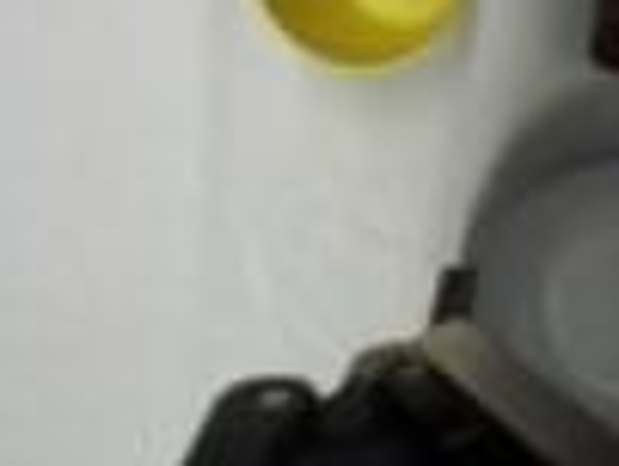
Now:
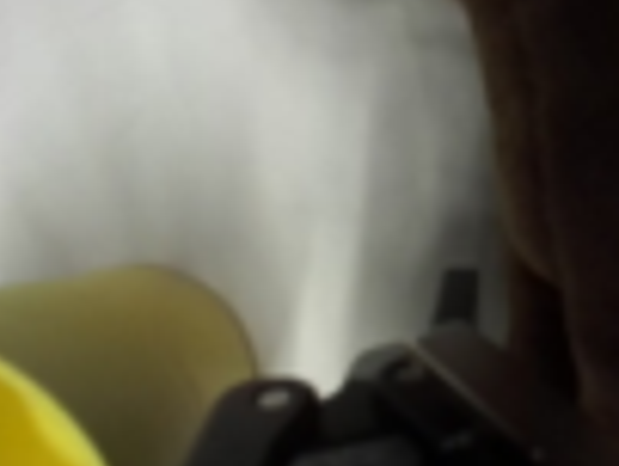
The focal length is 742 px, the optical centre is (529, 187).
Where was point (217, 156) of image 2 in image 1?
out of view
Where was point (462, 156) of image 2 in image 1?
out of view
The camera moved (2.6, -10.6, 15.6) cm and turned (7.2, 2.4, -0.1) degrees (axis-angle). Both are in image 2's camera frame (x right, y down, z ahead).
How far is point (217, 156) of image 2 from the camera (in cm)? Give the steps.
Same point in image 1: out of view, so can't triangulate
Depth by eye ~ 18.2 cm
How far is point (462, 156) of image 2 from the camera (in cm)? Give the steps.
Same point in image 1: out of view, so can't triangulate
Depth by eye ~ 18.3 cm
